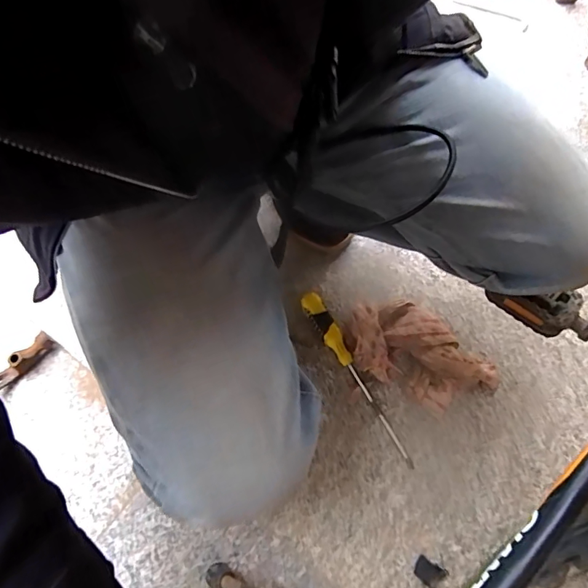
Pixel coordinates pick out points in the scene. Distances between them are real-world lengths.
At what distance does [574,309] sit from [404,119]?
0.29 meters

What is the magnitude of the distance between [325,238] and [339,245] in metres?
0.02

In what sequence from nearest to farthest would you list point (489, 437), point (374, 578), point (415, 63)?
point (415, 63) → point (374, 578) → point (489, 437)

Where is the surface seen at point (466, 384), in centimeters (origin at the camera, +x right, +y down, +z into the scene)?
(21.9, 11.6, 57.7)

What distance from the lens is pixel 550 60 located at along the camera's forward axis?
0.85 m

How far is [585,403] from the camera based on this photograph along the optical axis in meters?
0.59

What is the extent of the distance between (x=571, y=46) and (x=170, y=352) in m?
0.94

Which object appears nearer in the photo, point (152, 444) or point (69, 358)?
point (152, 444)

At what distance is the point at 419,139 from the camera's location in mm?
402

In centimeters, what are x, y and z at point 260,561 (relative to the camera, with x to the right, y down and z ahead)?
(-3.9, 30.2, 50.5)

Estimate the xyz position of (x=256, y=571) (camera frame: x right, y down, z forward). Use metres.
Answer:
(-0.042, 0.310, 0.501)

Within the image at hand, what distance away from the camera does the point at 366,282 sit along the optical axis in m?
0.66

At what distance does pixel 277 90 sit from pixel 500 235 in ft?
0.96

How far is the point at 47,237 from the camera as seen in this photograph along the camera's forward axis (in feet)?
1.23

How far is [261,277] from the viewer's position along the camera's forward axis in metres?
0.40

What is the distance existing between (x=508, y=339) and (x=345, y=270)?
24.3 centimetres

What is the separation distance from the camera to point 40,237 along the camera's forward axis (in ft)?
1.25

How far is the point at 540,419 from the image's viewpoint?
22.80 inches

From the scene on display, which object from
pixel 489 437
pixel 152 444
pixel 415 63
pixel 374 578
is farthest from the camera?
pixel 489 437

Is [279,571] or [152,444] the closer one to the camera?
[152,444]

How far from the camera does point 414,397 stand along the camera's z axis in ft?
1.92

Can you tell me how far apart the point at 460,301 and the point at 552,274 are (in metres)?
0.24

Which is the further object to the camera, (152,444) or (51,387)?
(51,387)
